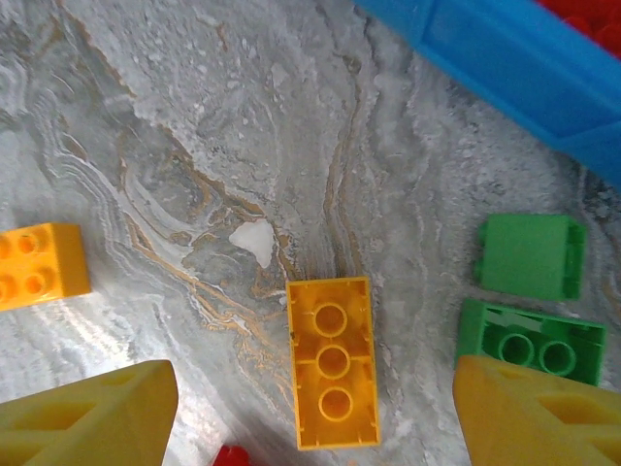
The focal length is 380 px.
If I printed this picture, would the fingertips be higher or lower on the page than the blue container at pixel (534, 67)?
lower
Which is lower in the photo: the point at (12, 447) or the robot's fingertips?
the point at (12, 447)
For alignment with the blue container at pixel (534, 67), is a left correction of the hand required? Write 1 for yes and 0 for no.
0
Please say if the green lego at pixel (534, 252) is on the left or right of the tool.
right
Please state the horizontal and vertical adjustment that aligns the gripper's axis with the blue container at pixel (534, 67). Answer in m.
right: 0.071 m / up: 0.069 m
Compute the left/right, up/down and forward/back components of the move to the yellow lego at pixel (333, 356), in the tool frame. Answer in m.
right: 0.007 m / down: 0.035 m / forward: 0.044 m
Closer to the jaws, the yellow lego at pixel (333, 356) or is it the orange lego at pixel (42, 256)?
the yellow lego
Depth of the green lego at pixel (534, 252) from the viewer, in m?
0.142 m
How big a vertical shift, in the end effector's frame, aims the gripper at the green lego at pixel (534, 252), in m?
up: 0.005 m
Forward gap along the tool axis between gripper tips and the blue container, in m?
0.062 m
